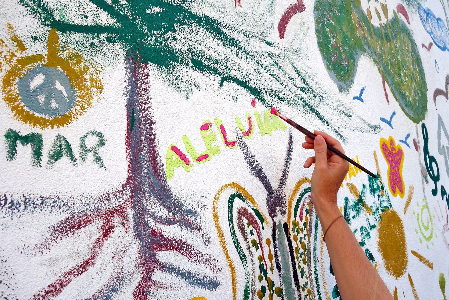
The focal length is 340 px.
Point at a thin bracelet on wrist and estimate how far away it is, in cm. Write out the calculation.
Pixel: (329, 226)
Edges: (323, 240), (342, 214)
Size in the image = sqrt((342 - 323)^2 + (240 - 214)^2) = 32 px
Real size ≈ 5.6 cm
Depth = focal length * real size / size in the image = 340 * 5.6 / 32 = 59.5 cm
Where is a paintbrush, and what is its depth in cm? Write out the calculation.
Pixel: (313, 138)
Edges: (271, 109), (376, 177)
Size in the image = sqrt((376 - 271)^2 + (177 - 109)^2) = 125 px
Real size ≈ 22.7 cm
Depth = focal length * real size / size in the image = 340 * 22.7 / 125 = 61.7 cm
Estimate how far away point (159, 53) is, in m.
0.537
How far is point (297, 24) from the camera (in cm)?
72.5
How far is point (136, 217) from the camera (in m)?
0.488
